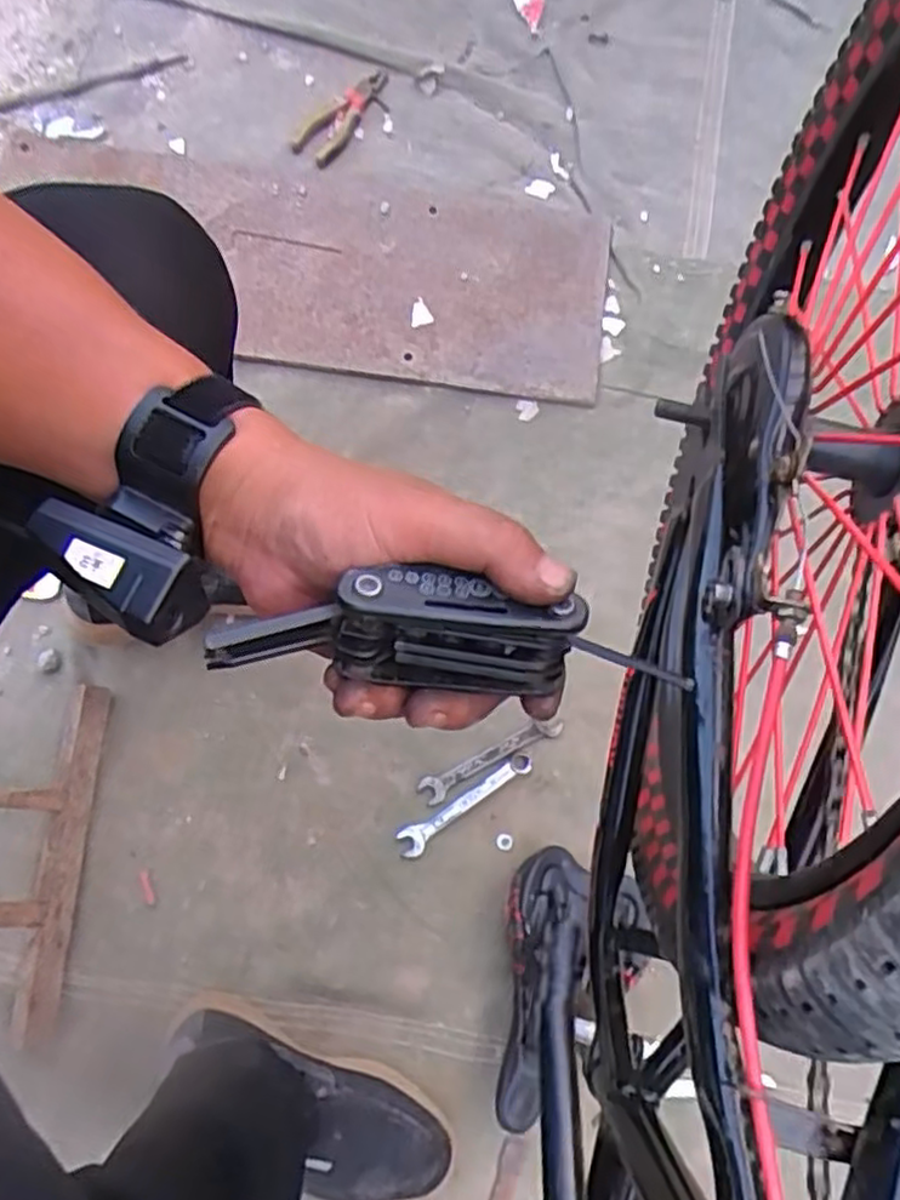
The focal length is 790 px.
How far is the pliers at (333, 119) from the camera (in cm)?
106.9
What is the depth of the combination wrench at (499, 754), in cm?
80.6
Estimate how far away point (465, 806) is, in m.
0.790
